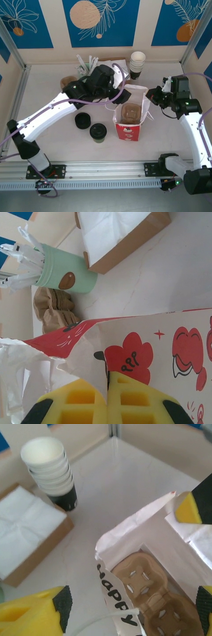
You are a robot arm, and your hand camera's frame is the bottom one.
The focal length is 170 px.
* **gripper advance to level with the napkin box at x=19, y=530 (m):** 0.32
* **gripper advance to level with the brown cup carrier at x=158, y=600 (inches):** 7
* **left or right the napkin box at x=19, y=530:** left
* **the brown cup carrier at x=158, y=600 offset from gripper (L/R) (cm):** 5 to the right
